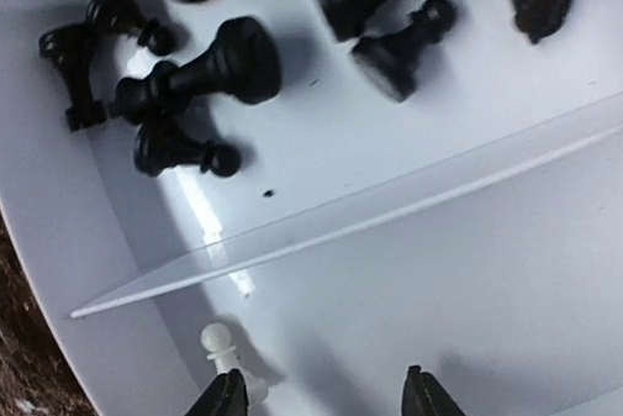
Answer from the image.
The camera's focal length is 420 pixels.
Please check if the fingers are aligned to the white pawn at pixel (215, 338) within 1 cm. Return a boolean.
False

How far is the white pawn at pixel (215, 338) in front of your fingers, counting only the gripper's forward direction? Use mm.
17 mm.

